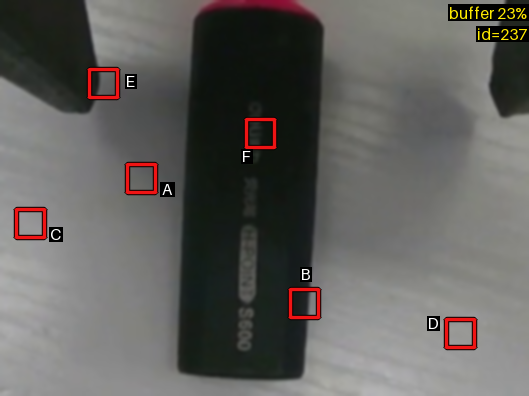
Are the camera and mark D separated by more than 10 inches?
No
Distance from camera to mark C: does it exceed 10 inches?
No
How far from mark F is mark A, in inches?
The distance is about 1.1 inches.
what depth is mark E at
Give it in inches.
Maybe 6.1 inches.
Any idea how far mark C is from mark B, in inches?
That's roughly 2.2 inches.
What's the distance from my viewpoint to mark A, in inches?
Approximately 5.9 inches.
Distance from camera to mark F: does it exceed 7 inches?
No
